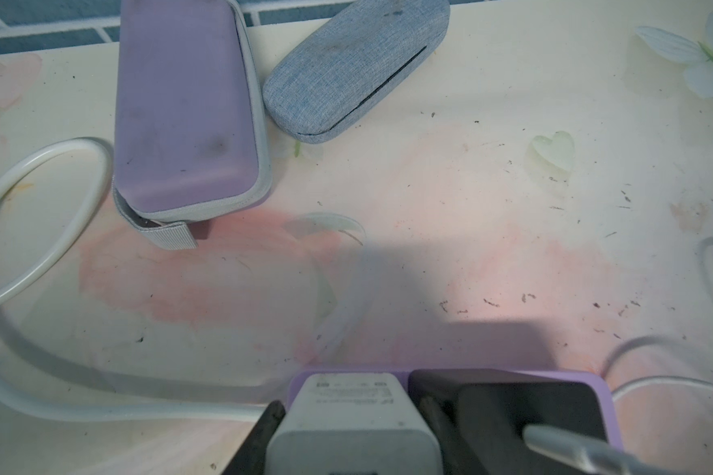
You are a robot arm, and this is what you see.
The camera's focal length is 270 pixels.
- the black adapter at column 519, row 406 lateral offset: 2.0 inches to the right
